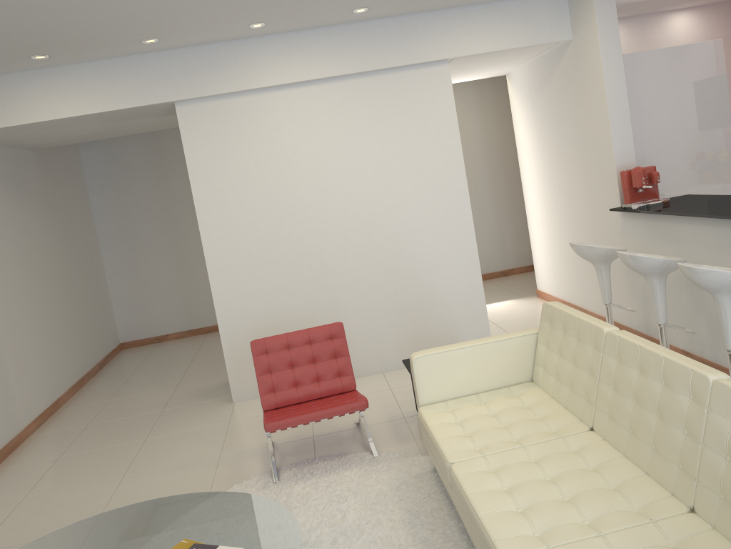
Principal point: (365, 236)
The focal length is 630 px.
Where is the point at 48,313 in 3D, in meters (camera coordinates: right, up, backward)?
(-3.41, -0.82, -6.79)

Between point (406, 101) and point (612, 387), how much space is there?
3523mm

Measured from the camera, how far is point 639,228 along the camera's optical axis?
5268mm

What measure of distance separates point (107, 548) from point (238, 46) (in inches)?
160

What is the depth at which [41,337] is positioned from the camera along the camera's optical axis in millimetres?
6523

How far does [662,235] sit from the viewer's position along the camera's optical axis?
4.94 meters

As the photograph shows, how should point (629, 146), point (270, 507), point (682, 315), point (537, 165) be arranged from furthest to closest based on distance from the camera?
point (537, 165)
point (629, 146)
point (682, 315)
point (270, 507)

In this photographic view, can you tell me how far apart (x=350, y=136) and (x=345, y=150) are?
14 cm

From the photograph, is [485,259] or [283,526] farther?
[485,259]

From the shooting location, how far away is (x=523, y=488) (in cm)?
267

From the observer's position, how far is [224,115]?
561cm

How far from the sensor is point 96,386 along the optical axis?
7257 millimetres

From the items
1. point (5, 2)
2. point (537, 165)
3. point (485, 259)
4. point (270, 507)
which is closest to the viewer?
point (270, 507)

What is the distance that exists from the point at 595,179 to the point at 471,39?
173 centimetres

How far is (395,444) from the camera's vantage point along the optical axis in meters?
4.34

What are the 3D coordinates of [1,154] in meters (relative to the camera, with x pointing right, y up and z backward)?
(-3.66, 0.83, -6.35)

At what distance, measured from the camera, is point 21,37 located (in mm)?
4405

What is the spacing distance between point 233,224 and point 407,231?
159 cm

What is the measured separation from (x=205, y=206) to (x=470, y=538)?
3.78 m

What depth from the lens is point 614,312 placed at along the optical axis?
5965 millimetres

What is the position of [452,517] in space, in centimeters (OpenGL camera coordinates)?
(46, -147, -332)

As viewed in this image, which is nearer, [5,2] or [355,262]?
[5,2]

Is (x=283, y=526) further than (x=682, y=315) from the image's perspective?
No
